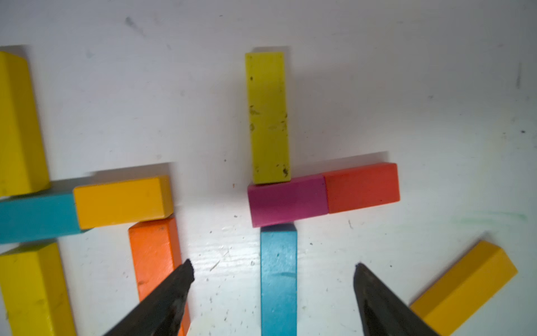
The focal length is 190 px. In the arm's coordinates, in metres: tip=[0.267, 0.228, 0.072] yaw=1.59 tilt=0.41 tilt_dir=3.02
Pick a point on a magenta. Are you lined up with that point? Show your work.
Magenta: at (287, 202)
Going straight down, the gripper lands at: (264, 234)
Gap right in the image ≈ 0.017 m
Gap up in the image ≈ 0.023 m
Image right, in the arm's axes = (cos(yaw), sin(yaw)) = (cos(1.59), sin(1.59)) = (-0.019, 1.000)
Image up, in the arm's axes = (-sin(yaw), cos(yaw)) = (-1.000, -0.019)
Move = gap right × image right + gap up × image up = 0.017 × (-0.019, 1.000) + 0.023 × (-1.000, -0.019) = (-0.023, 0.017) m
New position = tip + move = (0.267, 0.228) + (-0.023, 0.017) = (0.244, 0.245) m
Length of the move = √((-0.023)² + 0.017²) = 0.029 m
Lined up (within 0.02 m)? 0.029 ≥ 0.02, so no
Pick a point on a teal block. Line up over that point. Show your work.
Teal block: at (278, 305)
Going straight down, the gripper lands at: (264, 234)
Gap right in the image ≈ 0.012 m
Gap up in the image ≈ -0.054 m
Image right, in the arm's axes = (cos(yaw), sin(yaw)) = (cos(1.59), sin(1.59)) = (-0.019, 1.000)
Image up, in the arm's axes = (-sin(yaw), cos(yaw)) = (-1.000, -0.019)
Move = gap right × image right + gap up × image up = 0.012 × (-0.019, 1.000) + (-0.054) × (-1.000, -0.019) = (0.054, 0.013) m
New position = tip + move = (0.267, 0.228) + (0.054, 0.013) = (0.321, 0.241) m
Length of the move = √(0.054² + 0.013²) = 0.056 m
Already lined up (within 0.02 m)? 0.056 ≥ 0.02, so no
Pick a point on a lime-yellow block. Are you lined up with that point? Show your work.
Lime-yellow block: at (269, 116)
Going straight down, the gripper lands at: (264, 234)
Gap right in the image ≈ 0.003 m
Gap up in the image ≈ 0.082 m
Image right, in the arm's axes = (cos(yaw), sin(yaw)) = (cos(1.59), sin(1.59)) = (-0.019, 1.000)
Image up, in the arm's axes = (-sin(yaw), cos(yaw)) = (-1.000, -0.019)
Move = gap right × image right + gap up × image up = 0.003 × (-0.019, 1.000) + 0.082 × (-1.000, -0.019) = (-0.082, 0.001) m
New position = tip + move = (0.267, 0.228) + (-0.082, 0.001) = (0.185, 0.229) m
Length of the move = √((-0.082)² + 0.001²) = 0.082 m
Lined up (within 0.02 m)? 0.082 ≥ 0.02, so no
